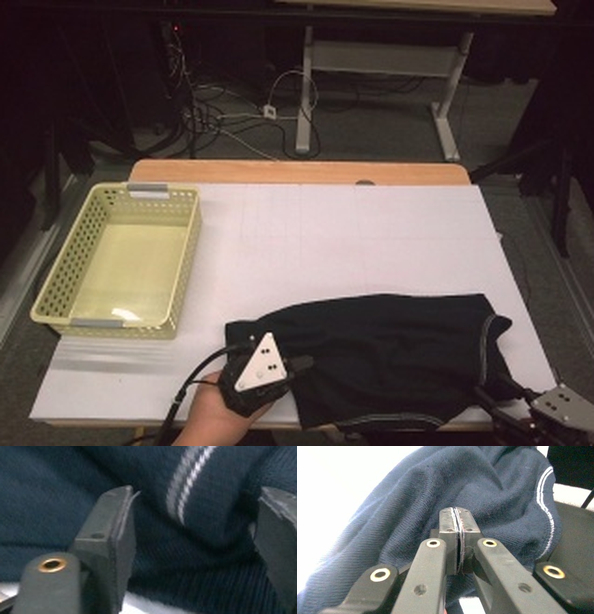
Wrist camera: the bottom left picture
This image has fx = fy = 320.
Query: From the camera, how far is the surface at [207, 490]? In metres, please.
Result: About 0.097 metres.
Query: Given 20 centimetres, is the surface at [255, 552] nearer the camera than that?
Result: Yes.
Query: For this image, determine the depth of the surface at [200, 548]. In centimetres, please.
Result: About 11.0 centimetres.
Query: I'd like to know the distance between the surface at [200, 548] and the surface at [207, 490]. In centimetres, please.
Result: About 2.3 centimetres.
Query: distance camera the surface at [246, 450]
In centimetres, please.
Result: About 9.4 centimetres.
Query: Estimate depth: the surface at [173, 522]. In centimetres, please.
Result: About 11.3 centimetres.
